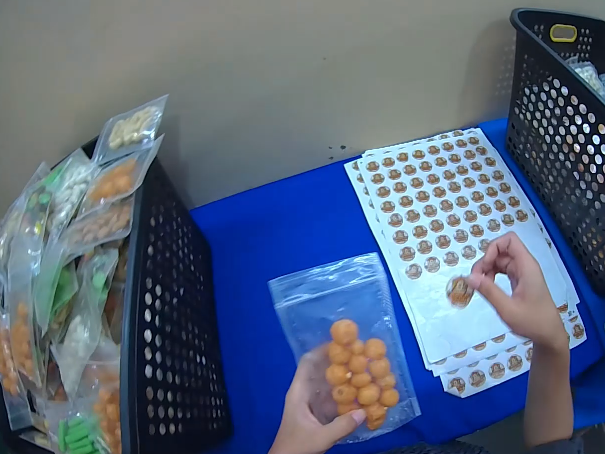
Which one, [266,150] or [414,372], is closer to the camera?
[414,372]

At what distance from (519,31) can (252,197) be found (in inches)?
26.56

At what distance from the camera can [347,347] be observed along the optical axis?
0.784 ft

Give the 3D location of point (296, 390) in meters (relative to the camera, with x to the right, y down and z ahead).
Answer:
(-0.009, 0.142, 0.240)

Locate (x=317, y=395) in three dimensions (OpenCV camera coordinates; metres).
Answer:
(0.008, 0.148, 0.240)

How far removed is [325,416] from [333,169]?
1.866ft

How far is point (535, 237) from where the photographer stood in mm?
489

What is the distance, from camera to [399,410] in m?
0.237

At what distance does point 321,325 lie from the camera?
24.2cm

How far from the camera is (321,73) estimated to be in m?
0.521

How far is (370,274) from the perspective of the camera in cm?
25.6

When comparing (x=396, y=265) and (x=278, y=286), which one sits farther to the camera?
(x=396, y=265)

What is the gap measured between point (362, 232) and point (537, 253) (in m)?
0.372

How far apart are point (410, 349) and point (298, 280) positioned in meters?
0.328

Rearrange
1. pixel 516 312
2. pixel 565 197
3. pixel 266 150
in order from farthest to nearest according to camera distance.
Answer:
pixel 266 150, pixel 565 197, pixel 516 312

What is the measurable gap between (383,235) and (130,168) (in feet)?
1.530

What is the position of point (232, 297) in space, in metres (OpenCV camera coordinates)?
(-0.148, 0.146, 0.616)

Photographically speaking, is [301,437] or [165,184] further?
[165,184]

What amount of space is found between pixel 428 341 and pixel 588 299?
1.142ft

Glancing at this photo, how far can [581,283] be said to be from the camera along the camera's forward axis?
0.402m

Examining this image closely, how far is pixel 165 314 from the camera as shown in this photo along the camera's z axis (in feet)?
1.177

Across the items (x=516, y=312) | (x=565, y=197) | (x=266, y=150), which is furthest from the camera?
(x=266, y=150)

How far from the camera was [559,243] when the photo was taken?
456 millimetres
